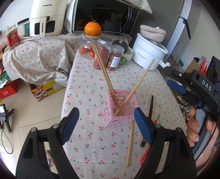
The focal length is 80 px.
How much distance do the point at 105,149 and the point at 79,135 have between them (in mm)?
85

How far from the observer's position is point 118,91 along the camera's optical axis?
0.213 m

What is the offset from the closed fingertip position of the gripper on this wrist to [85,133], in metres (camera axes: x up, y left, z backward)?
(-0.100, 0.059, -0.082)

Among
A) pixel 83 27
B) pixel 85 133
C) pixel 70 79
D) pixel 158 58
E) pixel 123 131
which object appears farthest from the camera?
pixel 158 58

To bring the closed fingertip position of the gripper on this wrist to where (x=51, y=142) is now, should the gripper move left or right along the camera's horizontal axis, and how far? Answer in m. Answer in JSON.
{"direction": "left", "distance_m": 0.045}

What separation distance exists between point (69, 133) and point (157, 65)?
582 mm

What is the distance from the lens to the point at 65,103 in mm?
257

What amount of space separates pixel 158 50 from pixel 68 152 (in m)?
0.583

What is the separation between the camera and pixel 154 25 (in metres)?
0.494

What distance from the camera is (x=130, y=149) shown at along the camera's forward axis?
0.197 m

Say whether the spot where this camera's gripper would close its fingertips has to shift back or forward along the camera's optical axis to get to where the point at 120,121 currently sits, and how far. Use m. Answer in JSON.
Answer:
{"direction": "forward", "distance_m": 0.070}

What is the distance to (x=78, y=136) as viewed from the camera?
200mm

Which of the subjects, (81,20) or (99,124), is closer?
(99,124)

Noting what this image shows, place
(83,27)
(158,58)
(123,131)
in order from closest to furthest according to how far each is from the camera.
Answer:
1. (123,131)
2. (83,27)
3. (158,58)

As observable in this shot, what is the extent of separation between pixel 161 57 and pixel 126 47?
0.730 feet

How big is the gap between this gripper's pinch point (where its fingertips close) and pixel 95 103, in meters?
0.160

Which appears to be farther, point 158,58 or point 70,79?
point 158,58

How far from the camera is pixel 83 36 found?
395 millimetres

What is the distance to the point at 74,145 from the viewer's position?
17.9 cm

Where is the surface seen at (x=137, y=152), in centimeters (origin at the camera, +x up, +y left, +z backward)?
(-21.0, -10.0, -19.3)

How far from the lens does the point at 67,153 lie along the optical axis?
156 millimetres

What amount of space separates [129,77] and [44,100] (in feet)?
2.061

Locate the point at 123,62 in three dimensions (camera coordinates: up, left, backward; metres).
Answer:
(0.116, -0.083, -0.392)

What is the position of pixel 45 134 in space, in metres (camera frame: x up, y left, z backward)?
(-0.047, 0.060, -0.058)

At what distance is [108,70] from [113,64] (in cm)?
4.2

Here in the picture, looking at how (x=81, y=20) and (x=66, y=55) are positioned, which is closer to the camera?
(x=81, y=20)

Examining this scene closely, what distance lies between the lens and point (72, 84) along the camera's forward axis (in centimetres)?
30.7
